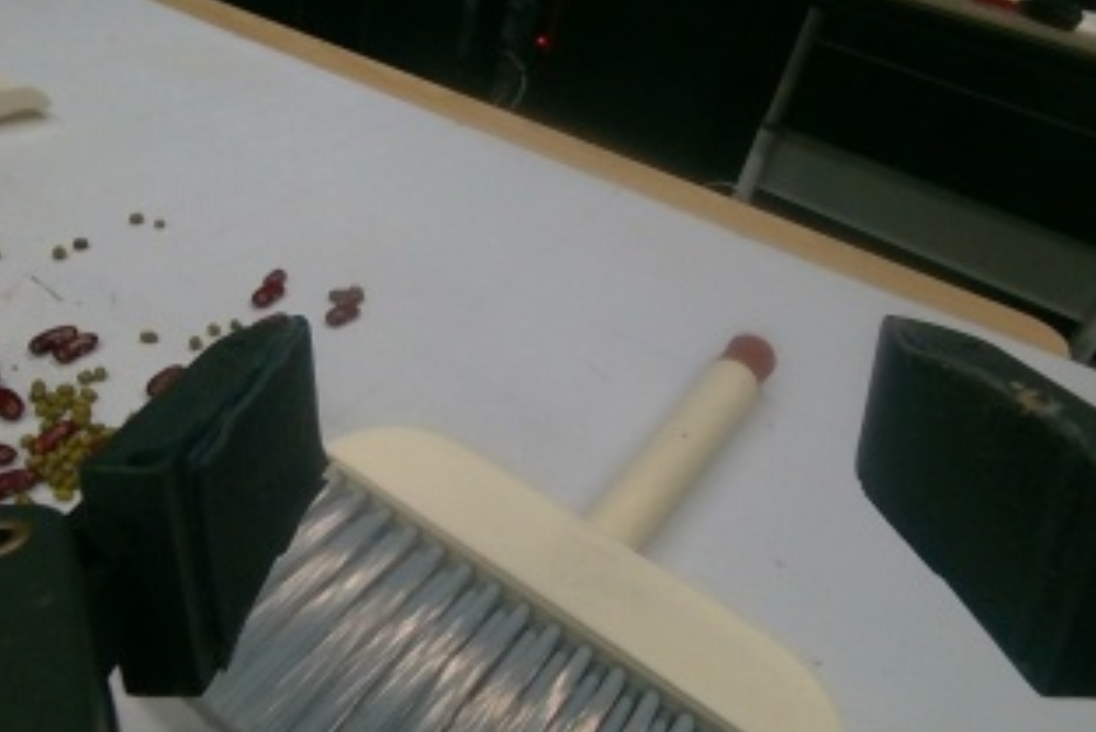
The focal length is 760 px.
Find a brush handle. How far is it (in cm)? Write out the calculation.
Position in the image: (642, 495)
Edge pixels: (665, 423), (708, 459)
Span in the image = √((708 - 665)² + (459 - 423)²) = 56 px
Physical span ≈ 2.0 cm
Depth = focal length × physical span / span in the image = 760 × 2.0 / 56 = 27.1 cm
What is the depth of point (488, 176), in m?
0.45
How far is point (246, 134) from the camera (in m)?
0.43
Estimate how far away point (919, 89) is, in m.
1.48
